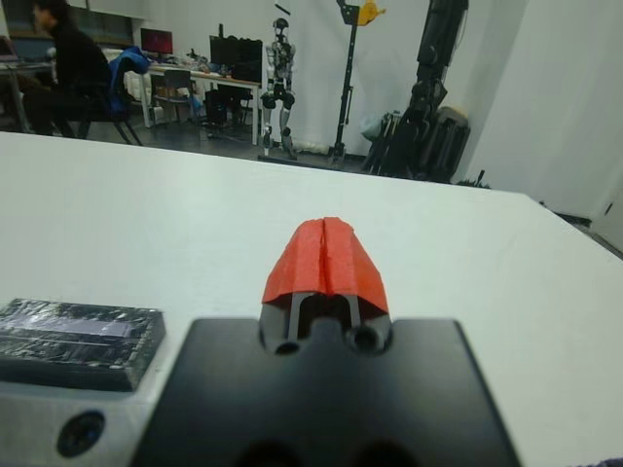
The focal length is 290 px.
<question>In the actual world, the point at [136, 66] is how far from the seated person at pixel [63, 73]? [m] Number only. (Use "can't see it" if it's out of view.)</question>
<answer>0.50</answer>
